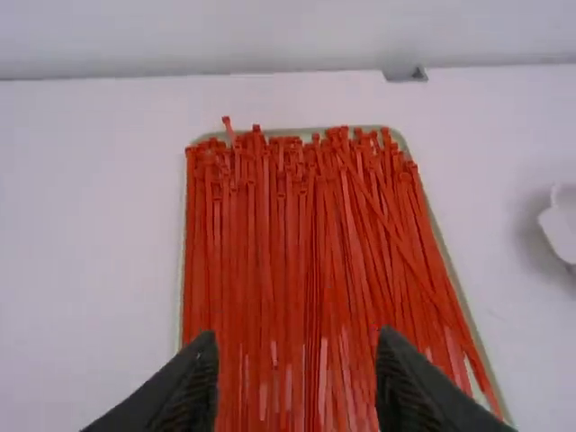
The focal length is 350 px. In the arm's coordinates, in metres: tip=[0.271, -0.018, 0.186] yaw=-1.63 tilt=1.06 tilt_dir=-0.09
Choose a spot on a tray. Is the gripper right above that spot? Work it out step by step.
Tray: pixel (447, 261)
Where the gripper would land: (286, 419)
Offset right in the image ≈ 0.160 m
Offset up in the image ≈ 0.138 m
Image right, in the arm's axes = (cos(yaw), sin(yaw)) = (cos(-1.63), sin(-1.63)) = (-0.059, -0.998)
Image up, in the arm's axes = (-sin(yaw), cos(yaw)) = (0.998, -0.059)
Move = offset right × image right + offset up × image up = 0.160 × (-0.059, -0.998) + 0.138 × (0.998, -0.059) = (0.128, -0.168) m
Target = tip + move = (0.271, -0.018) + (0.128, -0.168) = (0.399, -0.186) m
Length of the move = √(0.128² + (-0.168)²) = 0.211 m
Lined up (within 0.02 m)? 0.211 ≥ 0.02, so no
